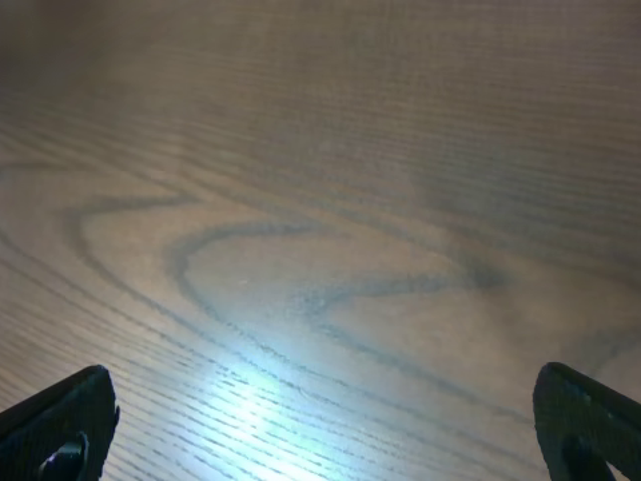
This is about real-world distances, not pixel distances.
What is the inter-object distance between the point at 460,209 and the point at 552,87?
0.081 metres

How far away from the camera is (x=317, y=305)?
25.1cm

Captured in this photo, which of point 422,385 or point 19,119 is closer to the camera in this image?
point 422,385

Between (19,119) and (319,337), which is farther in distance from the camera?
(19,119)

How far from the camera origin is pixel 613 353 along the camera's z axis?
20.6cm

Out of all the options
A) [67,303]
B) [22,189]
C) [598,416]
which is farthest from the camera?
[22,189]

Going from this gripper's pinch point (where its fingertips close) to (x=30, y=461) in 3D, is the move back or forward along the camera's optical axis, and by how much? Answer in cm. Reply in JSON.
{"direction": "back", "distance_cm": 2.3}

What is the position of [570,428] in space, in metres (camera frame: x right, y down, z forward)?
(0.045, 0.034, 0.077)

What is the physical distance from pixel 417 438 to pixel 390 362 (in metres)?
0.040

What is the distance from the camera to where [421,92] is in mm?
252

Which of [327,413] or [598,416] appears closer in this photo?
[598,416]

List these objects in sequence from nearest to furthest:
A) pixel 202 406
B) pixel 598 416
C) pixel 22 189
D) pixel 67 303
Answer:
pixel 598 416 < pixel 202 406 < pixel 67 303 < pixel 22 189

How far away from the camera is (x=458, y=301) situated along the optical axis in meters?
0.229

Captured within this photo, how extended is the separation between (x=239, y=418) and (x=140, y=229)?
14.1 cm

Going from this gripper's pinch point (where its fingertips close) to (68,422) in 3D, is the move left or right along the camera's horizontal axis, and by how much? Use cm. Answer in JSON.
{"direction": "left", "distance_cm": 4.7}

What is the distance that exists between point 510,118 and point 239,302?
0.616 feet

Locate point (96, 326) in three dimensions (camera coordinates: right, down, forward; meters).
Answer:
(-0.152, 0.059, 0.292)

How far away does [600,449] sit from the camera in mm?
69

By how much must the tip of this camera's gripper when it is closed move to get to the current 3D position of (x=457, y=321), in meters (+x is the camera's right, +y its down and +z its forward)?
(0.073, 0.008, 0.133)

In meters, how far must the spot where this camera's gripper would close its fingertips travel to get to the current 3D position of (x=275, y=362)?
0.164

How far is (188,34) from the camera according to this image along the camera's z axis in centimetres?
30.7

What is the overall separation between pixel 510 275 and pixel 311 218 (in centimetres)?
11.4

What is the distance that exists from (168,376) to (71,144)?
0.623 feet

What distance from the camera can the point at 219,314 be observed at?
26.8 centimetres

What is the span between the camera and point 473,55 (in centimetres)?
24.7

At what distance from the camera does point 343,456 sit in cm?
23.4

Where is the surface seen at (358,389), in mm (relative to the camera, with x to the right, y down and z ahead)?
(21, 81, 237)
